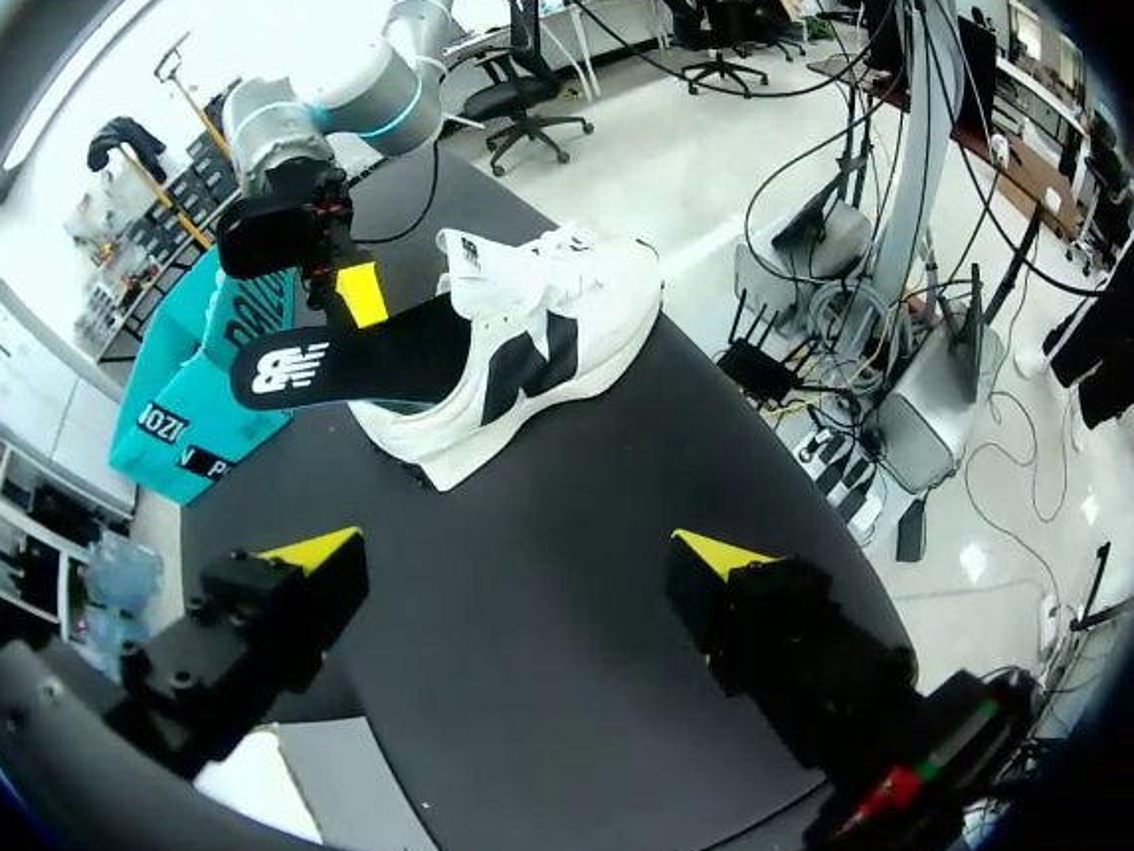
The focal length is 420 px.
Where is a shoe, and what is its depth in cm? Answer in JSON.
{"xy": [561, 307], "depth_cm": 31.3}
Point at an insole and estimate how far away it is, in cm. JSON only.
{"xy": [410, 357], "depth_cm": 27.9}
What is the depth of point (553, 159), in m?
2.07
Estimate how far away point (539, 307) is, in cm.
30.0
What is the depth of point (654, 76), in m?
2.42
